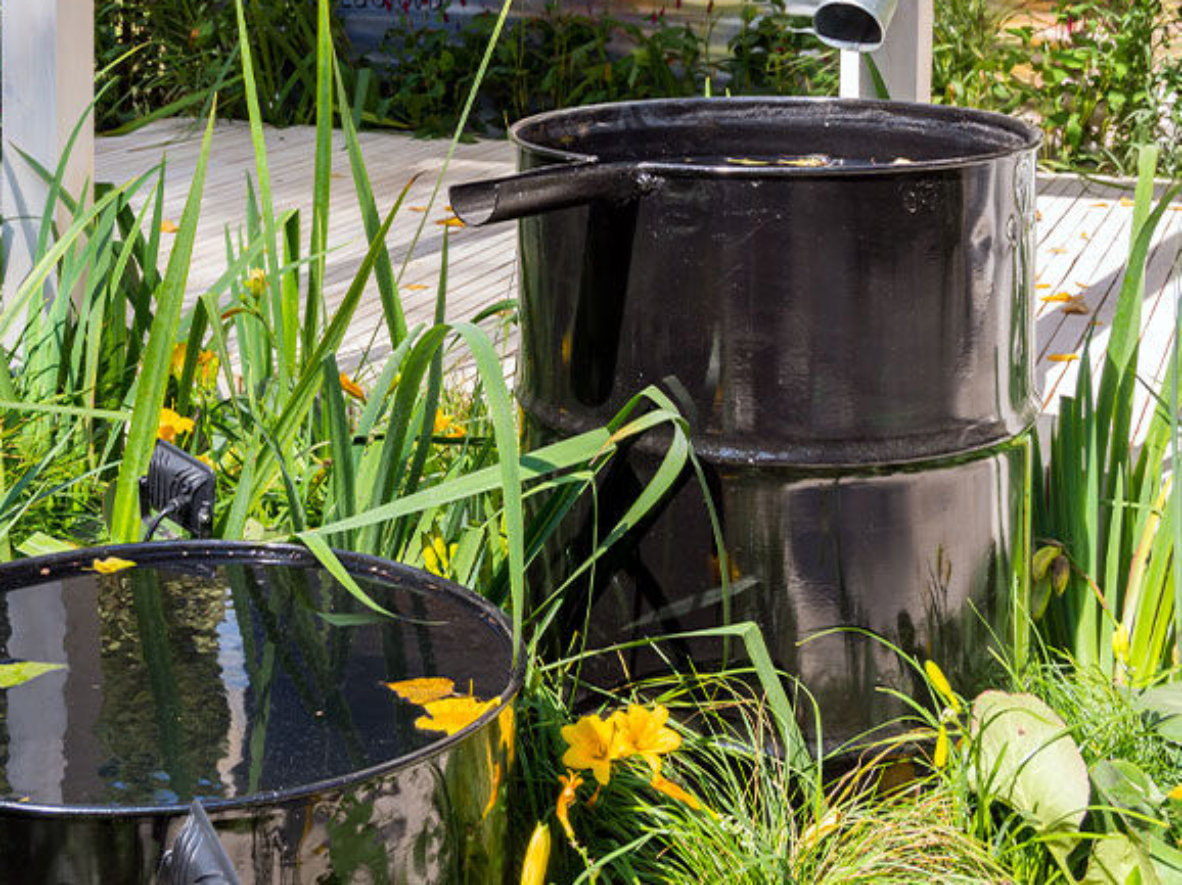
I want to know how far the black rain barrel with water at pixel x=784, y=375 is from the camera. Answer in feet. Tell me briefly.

It's 8.4 ft away.

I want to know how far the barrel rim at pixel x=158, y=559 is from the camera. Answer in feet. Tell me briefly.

It's 7.8 ft away.

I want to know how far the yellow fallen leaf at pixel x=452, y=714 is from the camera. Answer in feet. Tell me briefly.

It's 6.9 ft away.

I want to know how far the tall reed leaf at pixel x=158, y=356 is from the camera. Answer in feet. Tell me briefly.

It's 8.5 ft away.

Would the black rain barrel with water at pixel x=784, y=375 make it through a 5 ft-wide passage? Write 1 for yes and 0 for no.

1

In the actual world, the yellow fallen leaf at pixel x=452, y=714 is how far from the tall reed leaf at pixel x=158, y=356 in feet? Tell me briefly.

Best guess: 2.1 ft.

